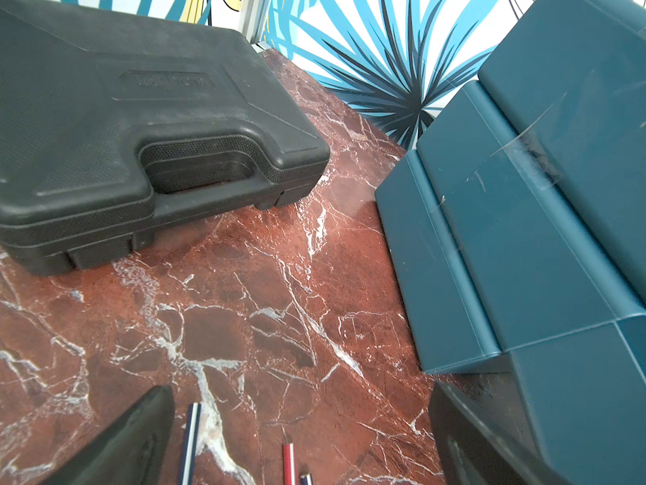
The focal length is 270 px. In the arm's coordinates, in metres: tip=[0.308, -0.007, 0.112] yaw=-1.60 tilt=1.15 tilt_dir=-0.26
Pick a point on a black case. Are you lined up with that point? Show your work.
Black case: at (131, 125)
Going straight down, the gripper lands at: (228, 421)
Offset right in the image ~ -0.100 m
Offset up in the image ~ 0.142 m
Image right, in the arm's axes = (cos(yaw), sin(yaw)) = (cos(-1.60), sin(-1.60)) = (-0.029, -1.000)
Image up, in the arm's axes = (-sin(yaw), cos(yaw)) = (1.000, -0.029)
Move = offset right * image right + offset up * image up = -0.100 * (-0.029, -1.000) + 0.142 * (1.000, -0.029) = (0.145, 0.096) m
Goal = tip + move = (0.308, -0.007) + (0.145, 0.096) = (0.453, 0.089) m
Length of the move = sqrt(0.145**2 + 0.096**2) = 0.174 m
Lined up (within 0.02 m)? 0.174 >= 0.02, so no
